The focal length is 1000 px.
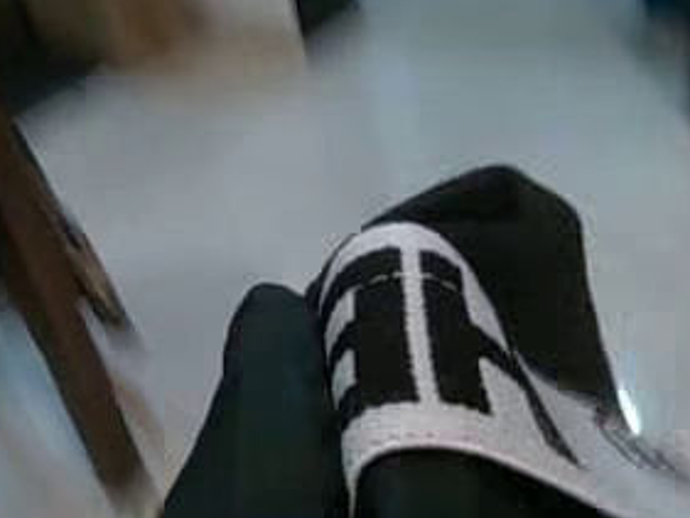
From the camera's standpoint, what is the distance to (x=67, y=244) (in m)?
0.968

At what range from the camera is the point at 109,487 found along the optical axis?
1.104 metres

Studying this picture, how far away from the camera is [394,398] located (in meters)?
0.077

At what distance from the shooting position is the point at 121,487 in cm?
110.3

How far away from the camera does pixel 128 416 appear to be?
1217 mm

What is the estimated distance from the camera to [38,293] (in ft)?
3.067
